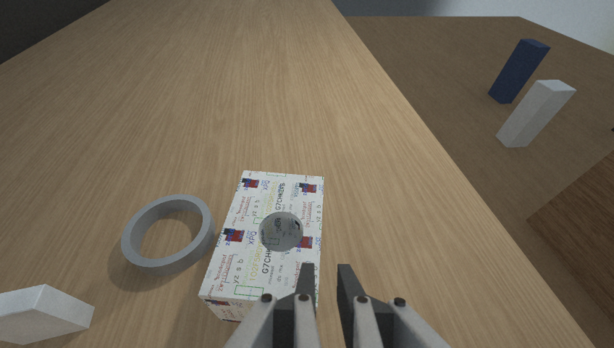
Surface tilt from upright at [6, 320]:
0 deg
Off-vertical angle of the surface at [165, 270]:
0 deg
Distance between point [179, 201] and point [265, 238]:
13 centimeters
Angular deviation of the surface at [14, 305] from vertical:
90 deg
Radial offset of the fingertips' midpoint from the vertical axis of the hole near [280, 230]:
7 centimeters
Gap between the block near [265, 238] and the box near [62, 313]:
12 centimeters
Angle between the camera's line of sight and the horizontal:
47 deg
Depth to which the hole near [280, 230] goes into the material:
4 centimeters
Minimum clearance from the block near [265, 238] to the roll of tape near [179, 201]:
4 centimeters
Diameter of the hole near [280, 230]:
4 centimeters
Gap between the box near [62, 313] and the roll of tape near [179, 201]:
5 centimeters
